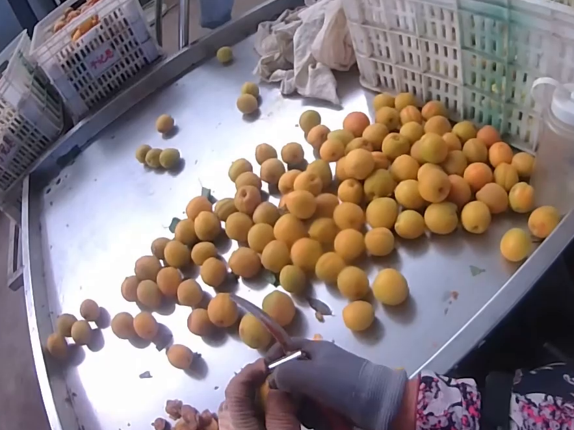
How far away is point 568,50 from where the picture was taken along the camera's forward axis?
1.197 ft

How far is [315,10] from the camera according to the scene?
80.0 cm

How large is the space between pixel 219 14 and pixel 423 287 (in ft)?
3.21

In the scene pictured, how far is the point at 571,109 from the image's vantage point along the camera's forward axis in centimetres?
35.0

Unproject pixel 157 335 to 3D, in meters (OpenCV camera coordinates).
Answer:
(-0.209, 0.182, 0.576)

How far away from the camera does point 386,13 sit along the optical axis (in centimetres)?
57.3

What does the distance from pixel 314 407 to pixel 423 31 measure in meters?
0.54

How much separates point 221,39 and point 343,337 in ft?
2.80

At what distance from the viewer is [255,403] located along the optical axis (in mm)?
300

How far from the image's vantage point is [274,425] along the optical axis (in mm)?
280

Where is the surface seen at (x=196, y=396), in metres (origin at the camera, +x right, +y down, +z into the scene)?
(-0.139, 0.248, 0.507)

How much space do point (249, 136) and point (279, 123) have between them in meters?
0.07

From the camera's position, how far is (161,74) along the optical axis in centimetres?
102.7

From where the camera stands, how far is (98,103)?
3.440ft

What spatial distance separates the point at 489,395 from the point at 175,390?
428 mm

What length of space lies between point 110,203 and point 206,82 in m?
0.39

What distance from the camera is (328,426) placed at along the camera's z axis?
12.22 inches

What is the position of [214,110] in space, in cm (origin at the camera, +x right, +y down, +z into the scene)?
(-17.4, -23.4, 88.6)
